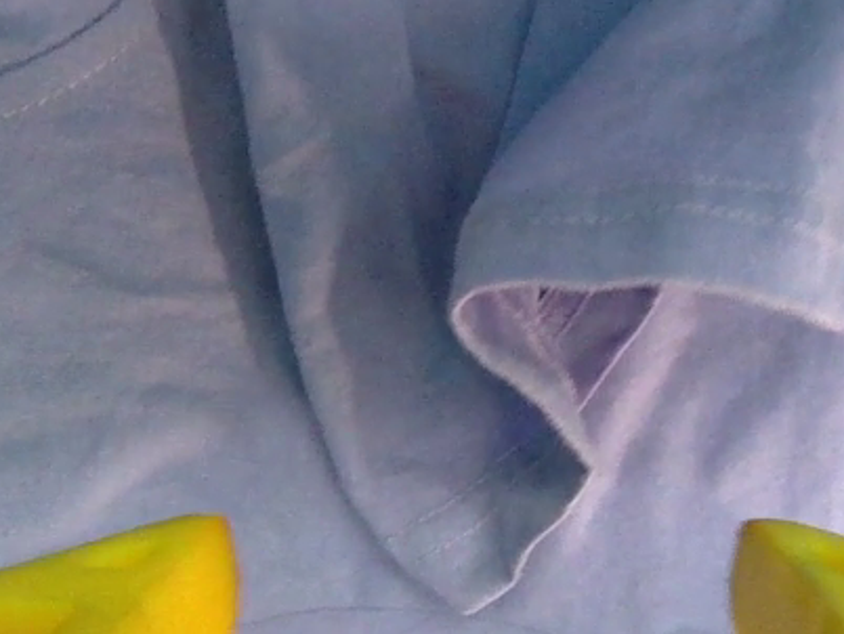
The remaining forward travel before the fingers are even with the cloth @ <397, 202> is 0.096 m.
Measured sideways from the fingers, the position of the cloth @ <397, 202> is 0.019 m left.
